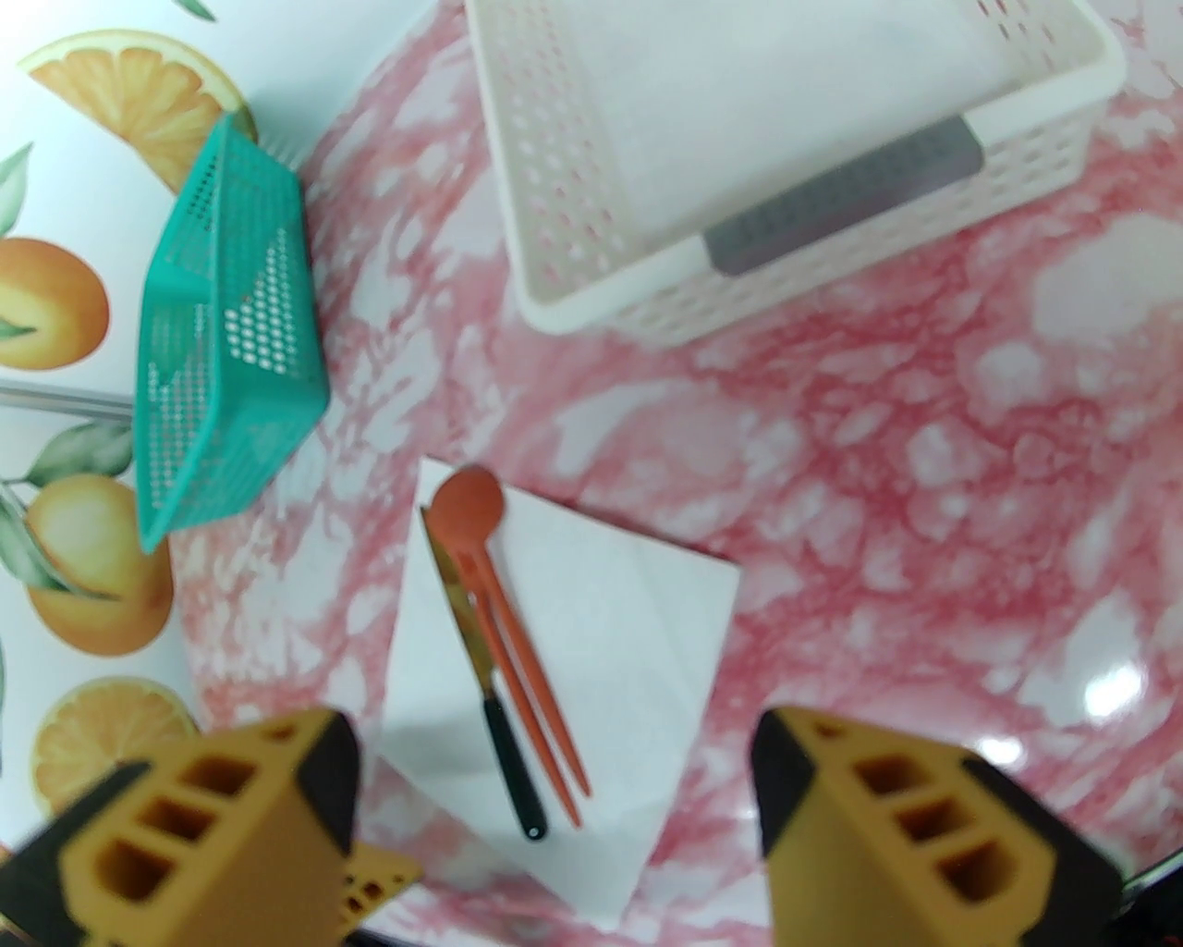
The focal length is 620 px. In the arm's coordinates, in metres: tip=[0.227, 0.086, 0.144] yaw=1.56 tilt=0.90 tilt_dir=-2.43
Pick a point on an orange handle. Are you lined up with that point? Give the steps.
Orange handle: pixel (491, 584)
Where the gripper would land if lowered vertically: (821, 628)
Offset right in the image ~ -0.155 m
Offset up in the image ~ 0.014 m
Image right, in the arm's axes = (cos(yaw), sin(yaw)) = (cos(1.56), sin(1.56)) = (0.011, 1.000)
Image up, in the arm's axes = (-sin(yaw), cos(yaw)) = (-1.000, 0.011)
Move = offset right * image right + offset up * image up = -0.155 * (0.011, 1.000) + 0.014 * (-1.000, 0.011) = (-0.016, -0.155) m
Target = tip + move = (0.227, 0.086) + (-0.016, -0.155) = (0.211, -0.069) m
Distance to move = sqrt((-0.016)**2 + (-0.155)**2) = 0.156 m
Lined up (within 0.02 m)? 0.156 >= 0.02, so no
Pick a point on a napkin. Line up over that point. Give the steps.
Napkin: pixel (626, 616)
Where the gripper would land if lowered vertically: (821, 628)
Offset right in the image ~ -0.085 m
Offset up in the image ~ 0.002 m
Image right, in the arm's axes = (cos(yaw), sin(yaw)) = (cos(1.56), sin(1.56)) = (0.011, 1.000)
Image up, in the arm's axes = (-sin(yaw), cos(yaw)) = (-1.000, 0.011)
Move = offset right * image right + offset up * image up = -0.085 * (0.011, 1.000) + 0.002 * (-1.000, 0.011) = (-0.003, -0.085) m
Target = tip + move = (0.227, 0.086) + (-0.003, -0.085) = (0.224, 0.001) m
Distance to move = sqrt((-0.003)**2 + (-0.085)**2) = 0.085 m
Lined up to begin with (within 0.02 m)? 0.085 >= 0.02, so no
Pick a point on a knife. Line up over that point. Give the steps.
Knife: pixel (528, 806)
Where the gripper would land if lowered vertically: (821, 628)
Offset right in the image ~ -0.139 m
Offset up in the image ~ -0.103 m
Image right, in the arm's axes = (cos(yaw), sin(yaw)) = (cos(1.56), sin(1.56)) = (0.011, 1.000)
Image up, in the arm's axes = (-sin(yaw), cos(yaw)) = (-1.000, 0.011)
Move = offset right * image right + offset up * image up = -0.139 * (0.011, 1.000) + (-0.103) * (-1.000, 0.011) = (0.101, -0.140) m
Target = tip + move = (0.227, 0.086) + (0.101, -0.140) = (0.328, -0.054) m
Distance to move = sqrt(0.101**2 + (-0.140)**2) = 0.173 m
Lined up to begin with (within 0.02 m)? 0.173 >= 0.02, so no
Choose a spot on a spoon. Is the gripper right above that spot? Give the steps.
Spoon: pixel (469, 501)
Where the gripper would land if lowered vertically: (821, 628)
Offset right in the image ~ -0.166 m
Offset up in the image ~ 0.054 m
Image right, in the arm's axes = (cos(yaw), sin(yaw)) = (cos(1.56), sin(1.56)) = (0.011, 1.000)
Image up, in the arm's axes = (-sin(yaw), cos(yaw)) = (-1.000, 0.011)
Move = offset right * image right + offset up * image up = -0.166 * (0.011, 1.000) + 0.054 * (-1.000, 0.011) = (-0.056, -0.165) m
Target = tip + move = (0.227, 0.086) + (-0.056, -0.165) = (0.171, -0.079) m
Distance to move = sqrt((-0.056)**2 + (-0.165)**2) = 0.174 m
Lined up (within 0.02 m)? 0.174 >= 0.02, so no
